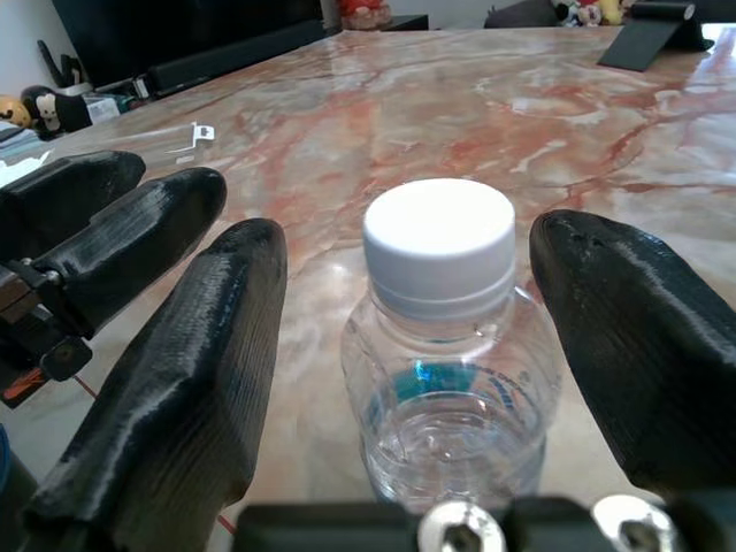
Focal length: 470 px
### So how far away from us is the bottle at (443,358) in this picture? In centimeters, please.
9.4 cm.

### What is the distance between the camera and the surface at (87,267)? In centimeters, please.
12.1 cm.

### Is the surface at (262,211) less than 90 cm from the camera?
Yes.

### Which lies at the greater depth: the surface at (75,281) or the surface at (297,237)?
The surface at (297,237).

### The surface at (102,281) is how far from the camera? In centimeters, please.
12.3 cm.

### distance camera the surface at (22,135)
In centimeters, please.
119.7 cm.

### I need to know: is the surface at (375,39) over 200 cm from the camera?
No.

